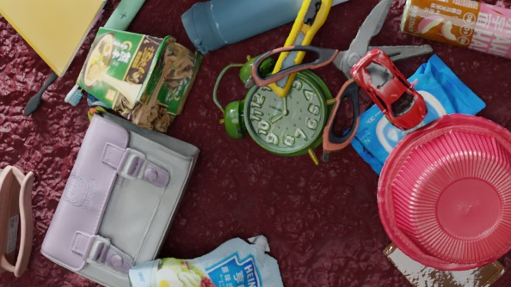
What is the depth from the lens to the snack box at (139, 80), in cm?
98.4
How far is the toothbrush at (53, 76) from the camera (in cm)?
104.9
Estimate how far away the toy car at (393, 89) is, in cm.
91.5
